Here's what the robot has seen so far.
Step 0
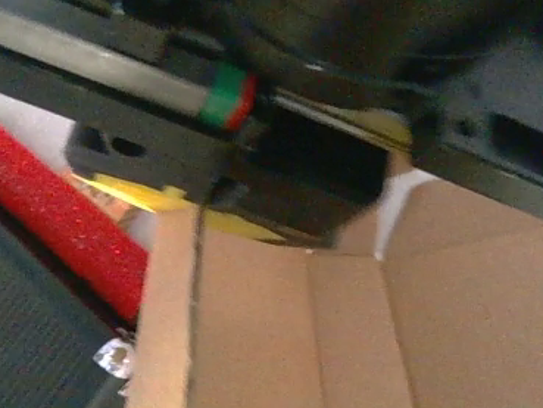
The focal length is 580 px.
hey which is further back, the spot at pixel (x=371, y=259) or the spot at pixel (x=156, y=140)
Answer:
The spot at pixel (x=371, y=259).
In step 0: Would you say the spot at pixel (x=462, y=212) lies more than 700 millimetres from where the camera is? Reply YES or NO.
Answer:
NO.
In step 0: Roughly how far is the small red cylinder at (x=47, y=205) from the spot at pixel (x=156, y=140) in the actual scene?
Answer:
About 290 millimetres.
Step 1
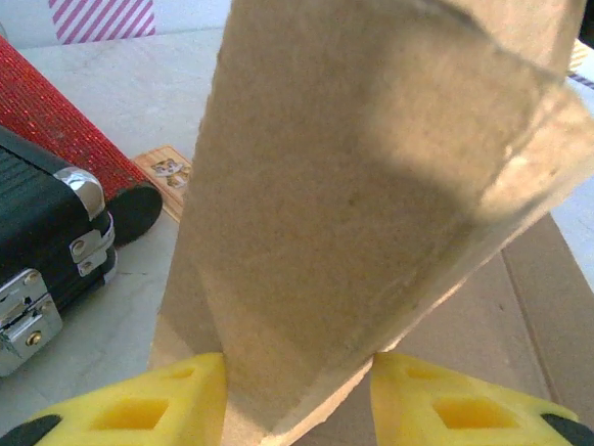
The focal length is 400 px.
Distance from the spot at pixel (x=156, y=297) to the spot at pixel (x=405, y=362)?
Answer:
About 143 millimetres.
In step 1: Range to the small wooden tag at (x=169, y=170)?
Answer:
About 237 millimetres.
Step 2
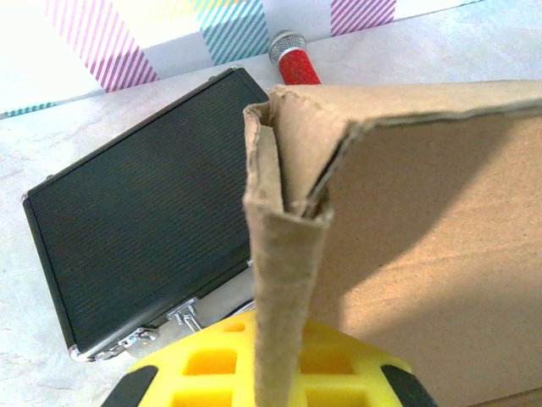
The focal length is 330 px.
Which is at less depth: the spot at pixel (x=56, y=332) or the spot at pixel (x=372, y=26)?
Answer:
The spot at pixel (x=56, y=332).
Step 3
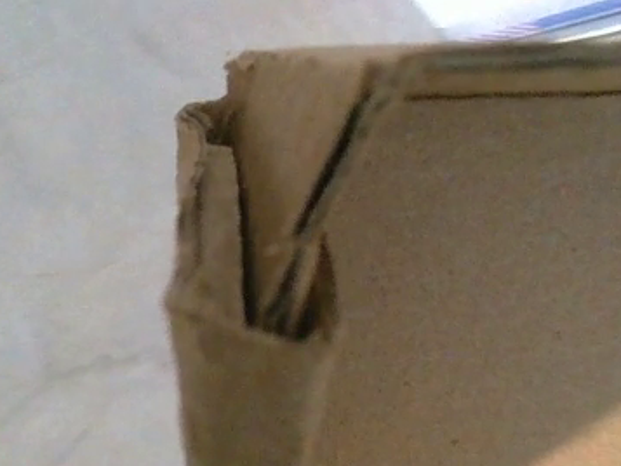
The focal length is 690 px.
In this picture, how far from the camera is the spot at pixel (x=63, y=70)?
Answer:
About 285 millimetres.
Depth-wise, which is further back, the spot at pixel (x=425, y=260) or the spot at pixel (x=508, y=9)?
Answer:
The spot at pixel (x=508, y=9).
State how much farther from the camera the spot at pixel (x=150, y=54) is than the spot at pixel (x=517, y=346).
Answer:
About 242 millimetres.
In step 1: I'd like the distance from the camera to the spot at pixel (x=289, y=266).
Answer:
About 69 millimetres.
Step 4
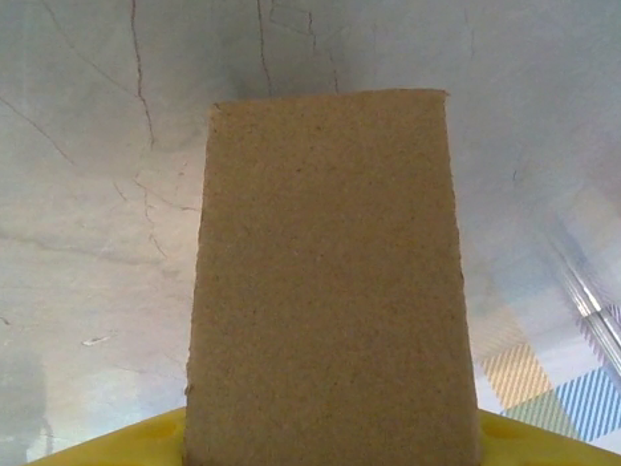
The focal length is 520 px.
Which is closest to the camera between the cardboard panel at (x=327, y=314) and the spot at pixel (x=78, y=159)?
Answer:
The cardboard panel at (x=327, y=314).
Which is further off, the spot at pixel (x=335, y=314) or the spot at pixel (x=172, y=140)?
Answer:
The spot at pixel (x=172, y=140).
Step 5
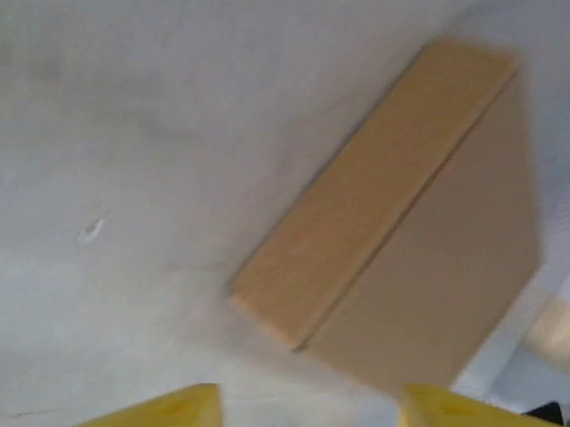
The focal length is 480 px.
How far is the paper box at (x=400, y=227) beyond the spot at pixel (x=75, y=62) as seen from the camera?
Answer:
About 54 millimetres.
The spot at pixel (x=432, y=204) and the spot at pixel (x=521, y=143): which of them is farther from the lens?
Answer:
The spot at pixel (x=521, y=143).
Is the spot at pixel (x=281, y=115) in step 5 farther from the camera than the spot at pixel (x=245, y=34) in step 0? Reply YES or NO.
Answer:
YES.
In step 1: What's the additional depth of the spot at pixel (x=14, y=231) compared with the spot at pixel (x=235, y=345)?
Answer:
About 42 millimetres.
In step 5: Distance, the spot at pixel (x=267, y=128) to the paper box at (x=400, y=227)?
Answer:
About 61 millimetres.
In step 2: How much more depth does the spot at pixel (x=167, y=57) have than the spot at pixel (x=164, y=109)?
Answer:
About 93 millimetres.
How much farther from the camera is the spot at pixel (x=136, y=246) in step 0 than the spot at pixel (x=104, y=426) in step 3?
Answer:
50 millimetres.
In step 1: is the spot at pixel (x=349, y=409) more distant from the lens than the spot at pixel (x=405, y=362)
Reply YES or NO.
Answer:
YES.
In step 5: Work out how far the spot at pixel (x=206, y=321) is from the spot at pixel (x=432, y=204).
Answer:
About 103 millimetres.
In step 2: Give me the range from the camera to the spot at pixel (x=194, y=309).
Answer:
About 330 millimetres.
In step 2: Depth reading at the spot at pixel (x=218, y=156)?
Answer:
About 346 millimetres.
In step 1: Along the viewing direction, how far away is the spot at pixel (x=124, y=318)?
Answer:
About 183 millimetres.
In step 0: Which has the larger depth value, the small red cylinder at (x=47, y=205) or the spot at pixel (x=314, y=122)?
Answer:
The small red cylinder at (x=47, y=205).
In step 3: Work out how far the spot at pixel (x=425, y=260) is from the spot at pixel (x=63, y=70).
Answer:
About 243 millimetres.
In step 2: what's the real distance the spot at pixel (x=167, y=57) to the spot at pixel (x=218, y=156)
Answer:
About 225 millimetres.
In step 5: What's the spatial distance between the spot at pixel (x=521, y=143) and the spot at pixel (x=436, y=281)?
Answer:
About 74 millimetres.
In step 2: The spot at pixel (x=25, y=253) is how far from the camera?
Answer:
About 418 millimetres.
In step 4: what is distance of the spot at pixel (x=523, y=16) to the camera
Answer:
About 119 millimetres.
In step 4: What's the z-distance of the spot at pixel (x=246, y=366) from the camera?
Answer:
About 72 millimetres.
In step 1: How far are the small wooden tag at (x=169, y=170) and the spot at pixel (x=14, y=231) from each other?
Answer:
About 113 millimetres.
